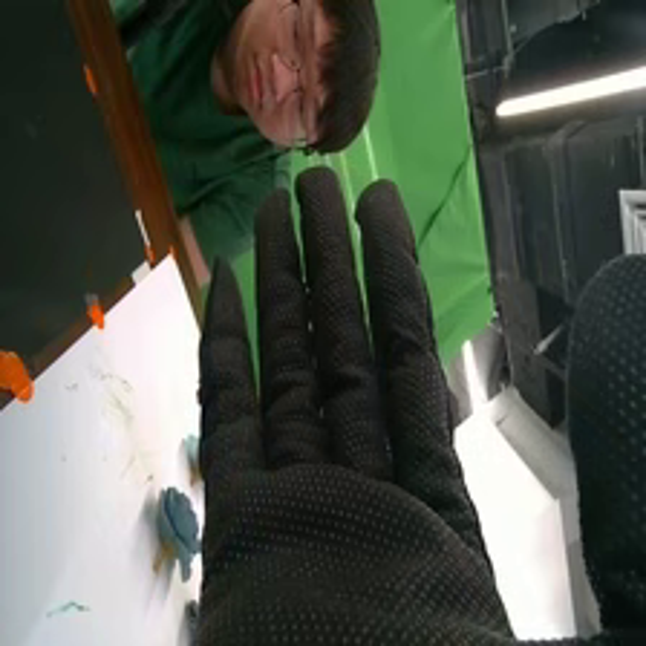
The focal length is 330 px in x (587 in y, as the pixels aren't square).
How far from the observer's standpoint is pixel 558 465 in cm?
319.9

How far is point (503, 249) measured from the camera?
147.61 inches

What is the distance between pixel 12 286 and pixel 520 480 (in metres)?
3.90

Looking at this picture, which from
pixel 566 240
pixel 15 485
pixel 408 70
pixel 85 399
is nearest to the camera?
pixel 15 485

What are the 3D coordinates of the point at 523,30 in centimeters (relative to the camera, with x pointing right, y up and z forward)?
(172.8, 143.2, 283.1)

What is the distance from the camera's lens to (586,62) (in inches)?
95.45

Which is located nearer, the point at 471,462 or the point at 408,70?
the point at 408,70

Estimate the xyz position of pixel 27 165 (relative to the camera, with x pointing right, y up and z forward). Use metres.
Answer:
(-0.214, 0.062, 0.232)

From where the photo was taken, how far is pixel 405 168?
1581 millimetres

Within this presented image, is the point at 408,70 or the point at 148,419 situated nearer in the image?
the point at 148,419

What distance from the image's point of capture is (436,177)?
1.62 m

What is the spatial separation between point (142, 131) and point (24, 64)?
211mm

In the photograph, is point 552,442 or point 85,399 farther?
point 552,442

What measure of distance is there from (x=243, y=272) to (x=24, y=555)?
1.31 metres

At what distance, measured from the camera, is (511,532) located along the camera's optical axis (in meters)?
3.01

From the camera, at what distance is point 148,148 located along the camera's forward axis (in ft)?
1.53

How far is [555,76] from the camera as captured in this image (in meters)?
2.69

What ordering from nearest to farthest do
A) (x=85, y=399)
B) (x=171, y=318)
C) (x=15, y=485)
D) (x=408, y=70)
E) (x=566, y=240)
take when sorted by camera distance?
1. (x=15, y=485)
2. (x=85, y=399)
3. (x=171, y=318)
4. (x=408, y=70)
5. (x=566, y=240)

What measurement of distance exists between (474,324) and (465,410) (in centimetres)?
231.6

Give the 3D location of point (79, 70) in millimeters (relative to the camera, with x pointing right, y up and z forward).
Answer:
(-254, 145, 332)

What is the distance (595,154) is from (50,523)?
3.27 m

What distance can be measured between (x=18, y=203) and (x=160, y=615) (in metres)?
0.19

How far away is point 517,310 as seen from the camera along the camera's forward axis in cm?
378.7
